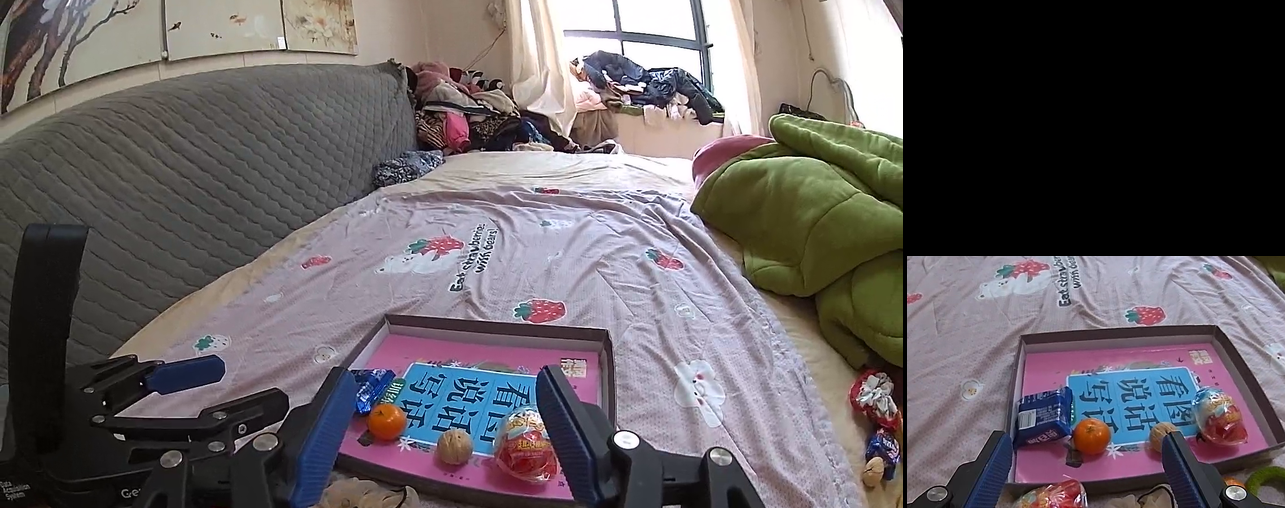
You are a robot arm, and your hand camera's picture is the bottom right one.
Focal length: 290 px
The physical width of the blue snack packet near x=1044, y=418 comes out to 6.4 cm.
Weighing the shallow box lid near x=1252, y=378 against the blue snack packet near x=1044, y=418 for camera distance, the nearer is the blue snack packet.
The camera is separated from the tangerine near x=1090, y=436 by 28.8 cm.
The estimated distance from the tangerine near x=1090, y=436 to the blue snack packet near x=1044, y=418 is 5.3 cm.
